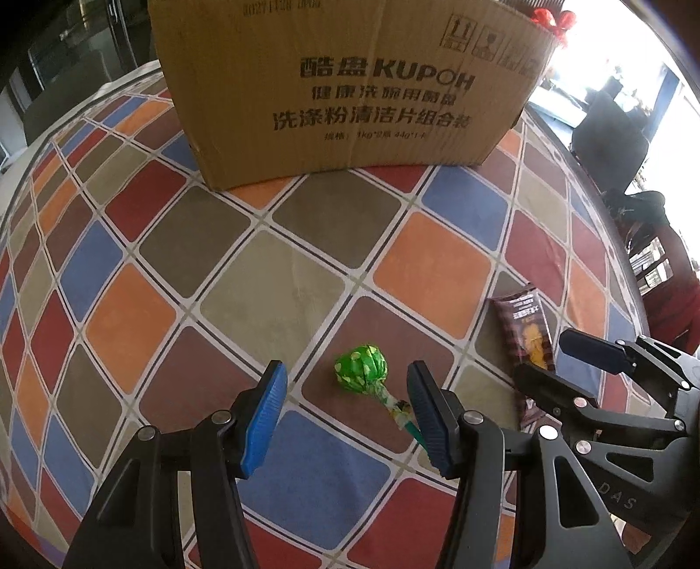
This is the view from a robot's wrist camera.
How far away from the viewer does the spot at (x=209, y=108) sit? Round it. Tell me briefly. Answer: The depth is 10 centimetres.
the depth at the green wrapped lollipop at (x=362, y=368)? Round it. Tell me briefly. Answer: Looks like 12 centimetres.
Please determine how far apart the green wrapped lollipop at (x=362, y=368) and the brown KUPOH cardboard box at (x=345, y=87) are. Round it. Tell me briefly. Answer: Looks like 14 centimetres.
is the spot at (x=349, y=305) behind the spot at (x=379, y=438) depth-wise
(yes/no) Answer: Yes.
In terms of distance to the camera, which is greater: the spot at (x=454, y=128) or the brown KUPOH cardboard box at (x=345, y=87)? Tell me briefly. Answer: Farther: the spot at (x=454, y=128)
